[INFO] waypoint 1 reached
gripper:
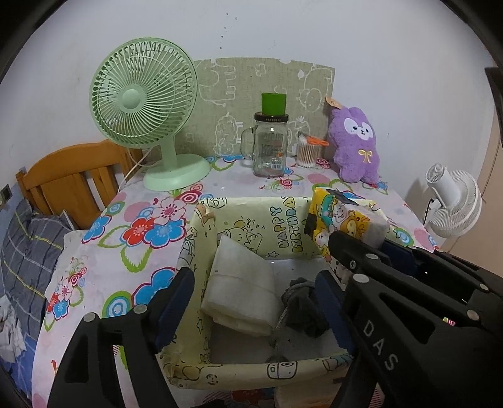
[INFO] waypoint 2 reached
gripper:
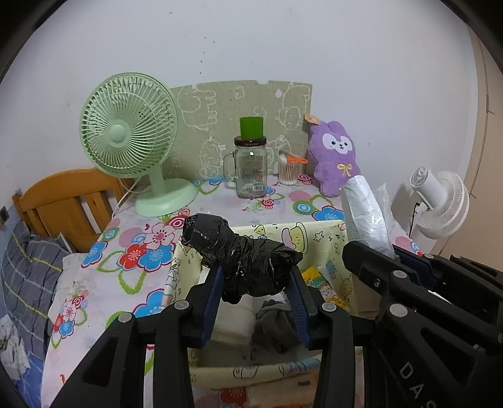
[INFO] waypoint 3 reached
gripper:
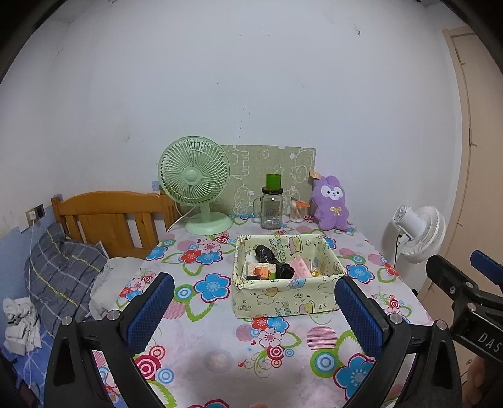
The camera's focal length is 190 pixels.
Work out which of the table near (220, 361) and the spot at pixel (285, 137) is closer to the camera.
the table near (220, 361)
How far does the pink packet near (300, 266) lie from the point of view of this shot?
37.3 centimetres
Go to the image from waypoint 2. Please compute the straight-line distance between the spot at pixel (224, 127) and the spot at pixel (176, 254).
42.4 centimetres
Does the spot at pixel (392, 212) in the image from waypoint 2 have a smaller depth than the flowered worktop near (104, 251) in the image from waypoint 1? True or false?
false
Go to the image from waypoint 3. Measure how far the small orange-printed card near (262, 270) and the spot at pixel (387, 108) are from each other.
89.2 centimetres
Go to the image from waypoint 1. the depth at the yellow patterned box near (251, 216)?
19.4 centimetres
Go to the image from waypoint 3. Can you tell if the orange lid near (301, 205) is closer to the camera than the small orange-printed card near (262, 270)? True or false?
false
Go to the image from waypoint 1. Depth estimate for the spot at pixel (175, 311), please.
7.9 centimetres
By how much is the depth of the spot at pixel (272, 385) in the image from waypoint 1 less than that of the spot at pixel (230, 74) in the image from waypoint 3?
51.8 centimetres
